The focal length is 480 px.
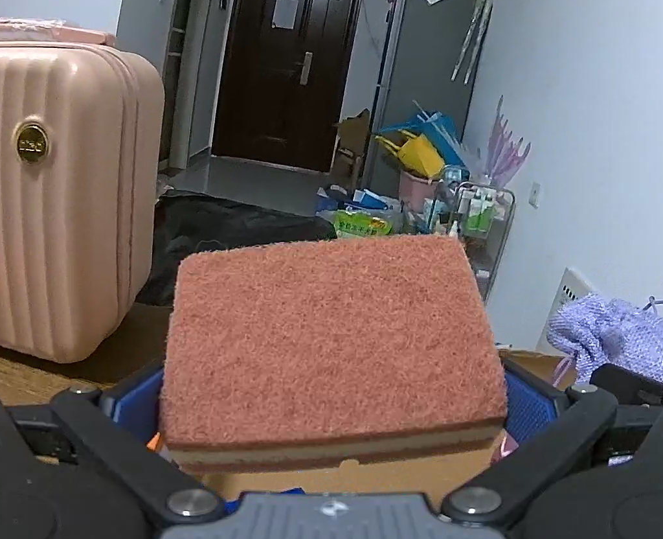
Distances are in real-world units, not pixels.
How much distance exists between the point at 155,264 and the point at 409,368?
1.10 metres

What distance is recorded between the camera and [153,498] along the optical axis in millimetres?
62

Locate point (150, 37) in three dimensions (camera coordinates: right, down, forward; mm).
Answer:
(-1134, -1429, 2617)

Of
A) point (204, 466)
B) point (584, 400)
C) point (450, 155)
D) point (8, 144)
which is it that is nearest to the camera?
point (584, 400)

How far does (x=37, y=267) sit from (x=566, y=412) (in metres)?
0.32

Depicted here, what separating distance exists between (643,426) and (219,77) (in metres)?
4.78

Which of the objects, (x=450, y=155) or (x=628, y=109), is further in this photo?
(x=450, y=155)

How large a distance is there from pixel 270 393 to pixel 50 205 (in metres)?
0.24

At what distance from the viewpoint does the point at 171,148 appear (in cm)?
381.2

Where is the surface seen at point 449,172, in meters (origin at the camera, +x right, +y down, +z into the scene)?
(0.542, -0.446, 2.157)

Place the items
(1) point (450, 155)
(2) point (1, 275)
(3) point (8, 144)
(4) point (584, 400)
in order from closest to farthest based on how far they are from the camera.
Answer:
1. (4) point (584, 400)
2. (3) point (8, 144)
3. (2) point (1, 275)
4. (1) point (450, 155)

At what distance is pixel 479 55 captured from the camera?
2589 millimetres

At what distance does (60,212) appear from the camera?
10.79 inches

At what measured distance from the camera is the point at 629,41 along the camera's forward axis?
1.07 metres

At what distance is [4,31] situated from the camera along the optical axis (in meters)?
0.29

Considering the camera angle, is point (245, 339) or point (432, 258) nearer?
point (245, 339)

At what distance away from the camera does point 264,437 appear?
0.11m

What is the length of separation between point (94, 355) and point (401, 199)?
249.8 cm

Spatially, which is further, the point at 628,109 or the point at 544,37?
the point at 544,37

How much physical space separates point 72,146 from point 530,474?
0.955 ft

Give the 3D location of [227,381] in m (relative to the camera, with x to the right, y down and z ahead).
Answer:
(-0.027, 0.029, 0.120)

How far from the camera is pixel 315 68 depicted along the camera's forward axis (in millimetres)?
4310

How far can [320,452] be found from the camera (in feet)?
0.38
